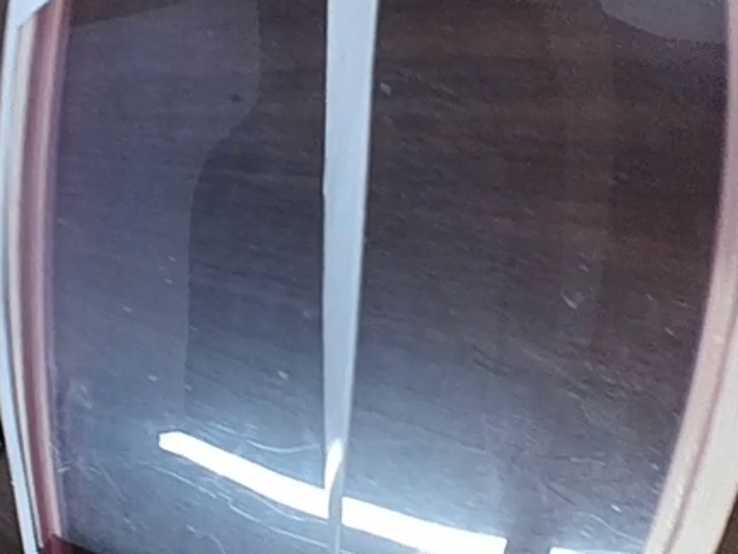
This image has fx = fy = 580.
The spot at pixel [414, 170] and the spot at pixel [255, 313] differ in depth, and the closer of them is the spot at pixel [414, 170].
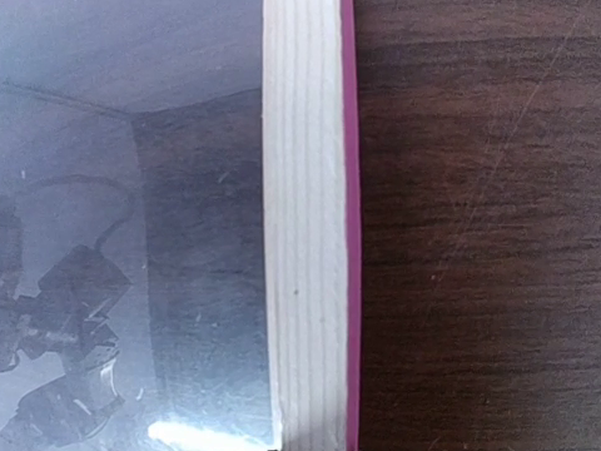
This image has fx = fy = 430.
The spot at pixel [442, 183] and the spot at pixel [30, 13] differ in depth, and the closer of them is the spot at pixel [442, 183].
